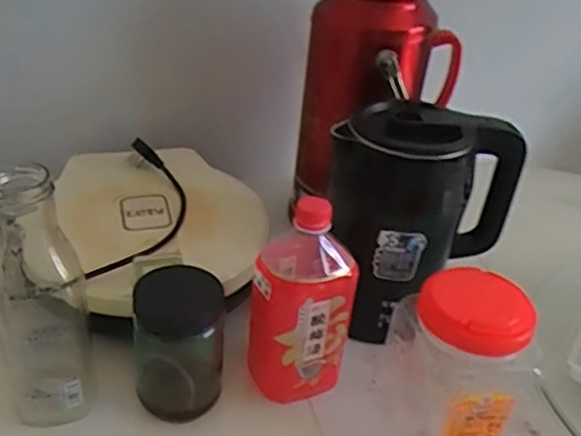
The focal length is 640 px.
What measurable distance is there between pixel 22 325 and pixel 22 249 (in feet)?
0.416

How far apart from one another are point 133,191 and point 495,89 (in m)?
0.673

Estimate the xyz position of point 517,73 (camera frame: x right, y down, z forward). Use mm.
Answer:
(379, -242, 1142)

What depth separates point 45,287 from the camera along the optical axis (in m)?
0.619

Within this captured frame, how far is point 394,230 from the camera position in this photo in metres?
0.668

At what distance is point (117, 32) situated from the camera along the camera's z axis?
0.741 m

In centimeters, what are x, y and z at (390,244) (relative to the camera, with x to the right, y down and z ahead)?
(10.0, 2.7, 67.2)

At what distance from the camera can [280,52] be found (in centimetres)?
102.9

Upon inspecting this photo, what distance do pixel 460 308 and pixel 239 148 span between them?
731 mm

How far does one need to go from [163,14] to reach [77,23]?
105 millimetres

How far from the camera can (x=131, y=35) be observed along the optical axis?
0.765m

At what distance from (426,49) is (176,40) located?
0.316m

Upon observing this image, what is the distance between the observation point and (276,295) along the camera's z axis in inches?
23.18

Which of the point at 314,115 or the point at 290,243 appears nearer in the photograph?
the point at 290,243

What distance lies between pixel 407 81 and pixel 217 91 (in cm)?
34.3

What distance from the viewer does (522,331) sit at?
55.4 cm

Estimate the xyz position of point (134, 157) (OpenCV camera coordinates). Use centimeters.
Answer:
(-21.1, -8.2, 85.0)

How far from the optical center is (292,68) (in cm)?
108.3

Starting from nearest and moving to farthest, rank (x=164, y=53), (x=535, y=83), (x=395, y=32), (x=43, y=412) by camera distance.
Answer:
(x=43, y=412), (x=395, y=32), (x=164, y=53), (x=535, y=83)

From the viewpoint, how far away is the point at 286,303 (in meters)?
0.581

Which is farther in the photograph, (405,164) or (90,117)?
(90,117)

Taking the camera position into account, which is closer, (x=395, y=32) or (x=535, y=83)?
(x=395, y=32)

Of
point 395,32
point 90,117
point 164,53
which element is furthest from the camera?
point 90,117
